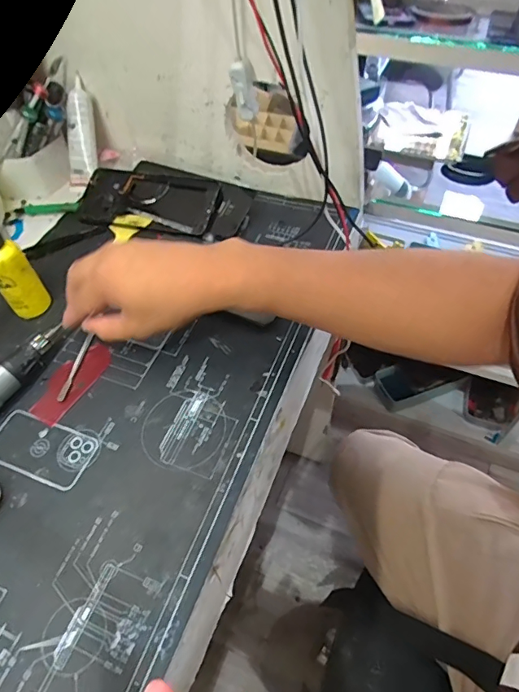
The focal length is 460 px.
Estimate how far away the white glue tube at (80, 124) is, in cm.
56.7
